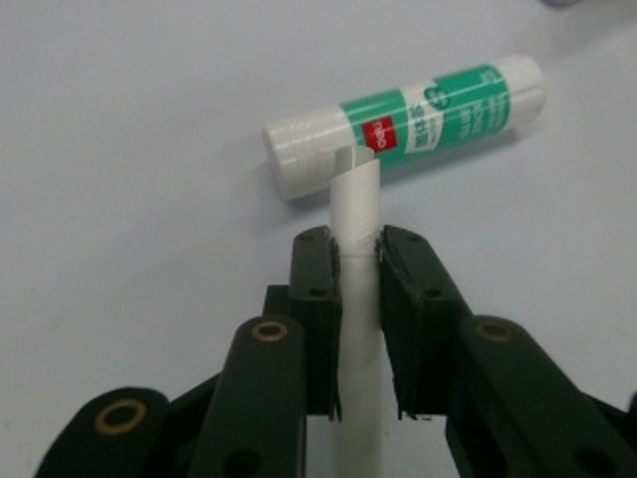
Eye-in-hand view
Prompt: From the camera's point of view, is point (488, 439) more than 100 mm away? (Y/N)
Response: N.

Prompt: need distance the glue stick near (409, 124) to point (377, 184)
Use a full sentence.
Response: A string stretched from the glue stick near (409, 124) to point (377, 184) would measure 45 mm.

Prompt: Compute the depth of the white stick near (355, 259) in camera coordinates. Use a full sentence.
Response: The estimated depth of the white stick near (355, 259) from the camera is 99 mm.

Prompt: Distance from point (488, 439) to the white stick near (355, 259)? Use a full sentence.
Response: The white stick near (355, 259) and point (488, 439) sit about 46 mm from each other.

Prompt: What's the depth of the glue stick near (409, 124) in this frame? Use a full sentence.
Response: The camera is separated from the glue stick near (409, 124) by 139 mm.

